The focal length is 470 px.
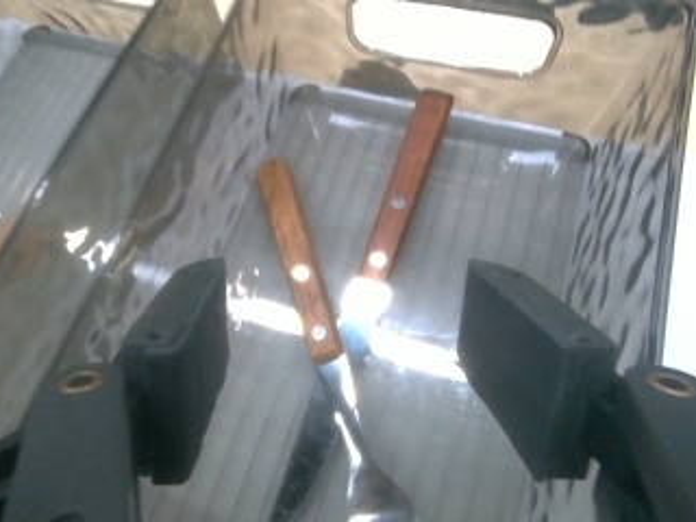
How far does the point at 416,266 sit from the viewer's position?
216mm

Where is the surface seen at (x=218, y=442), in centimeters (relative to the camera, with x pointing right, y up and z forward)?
(-5.3, -7.4, 18.9)

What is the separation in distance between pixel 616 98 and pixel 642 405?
0.178 m

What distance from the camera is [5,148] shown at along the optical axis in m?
0.248

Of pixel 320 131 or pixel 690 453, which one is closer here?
pixel 690 453

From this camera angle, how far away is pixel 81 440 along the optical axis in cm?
5.2

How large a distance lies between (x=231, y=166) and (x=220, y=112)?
0.026 metres

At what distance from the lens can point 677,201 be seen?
0.459 feet

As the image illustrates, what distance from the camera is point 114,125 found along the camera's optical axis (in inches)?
6.80

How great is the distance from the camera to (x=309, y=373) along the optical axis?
199 mm

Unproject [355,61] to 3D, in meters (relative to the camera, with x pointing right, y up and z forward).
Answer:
(0.003, 0.096, 0.230)

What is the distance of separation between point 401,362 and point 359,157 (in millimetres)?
101

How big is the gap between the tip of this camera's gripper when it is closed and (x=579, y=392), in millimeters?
55

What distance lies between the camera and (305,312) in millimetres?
197

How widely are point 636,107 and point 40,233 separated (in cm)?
22.1

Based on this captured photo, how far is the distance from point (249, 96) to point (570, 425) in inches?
6.98

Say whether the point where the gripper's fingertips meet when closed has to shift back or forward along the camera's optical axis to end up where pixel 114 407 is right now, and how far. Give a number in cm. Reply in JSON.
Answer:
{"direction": "back", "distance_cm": 5.5}

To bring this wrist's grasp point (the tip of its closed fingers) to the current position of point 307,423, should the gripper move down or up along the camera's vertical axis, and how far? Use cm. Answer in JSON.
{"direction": "down", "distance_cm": 5.9}

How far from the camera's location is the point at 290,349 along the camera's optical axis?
203 mm

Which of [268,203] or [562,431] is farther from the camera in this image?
[268,203]

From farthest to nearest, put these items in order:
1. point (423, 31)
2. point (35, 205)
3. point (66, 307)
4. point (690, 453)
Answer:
1. point (423, 31)
2. point (66, 307)
3. point (35, 205)
4. point (690, 453)

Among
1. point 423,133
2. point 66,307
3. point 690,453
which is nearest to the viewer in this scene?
point 690,453

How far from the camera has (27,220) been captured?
145mm

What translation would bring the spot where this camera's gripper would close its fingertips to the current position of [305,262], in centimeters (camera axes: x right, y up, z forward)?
(-1.6, 0.6, 9.0)

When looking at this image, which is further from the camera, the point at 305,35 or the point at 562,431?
the point at 305,35

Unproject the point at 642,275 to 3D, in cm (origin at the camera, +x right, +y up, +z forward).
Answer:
(8.3, -0.4, 14.2)

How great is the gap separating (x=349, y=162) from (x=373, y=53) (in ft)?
0.168
